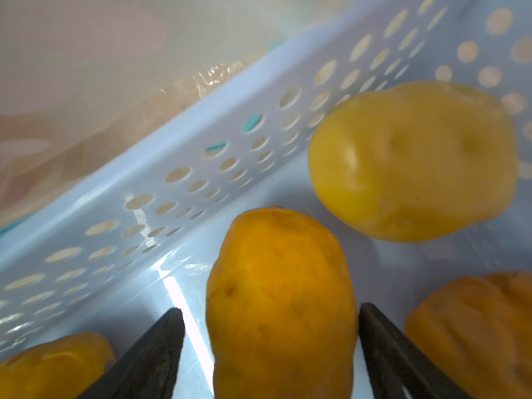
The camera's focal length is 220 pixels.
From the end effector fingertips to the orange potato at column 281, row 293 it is 2.9 cm.
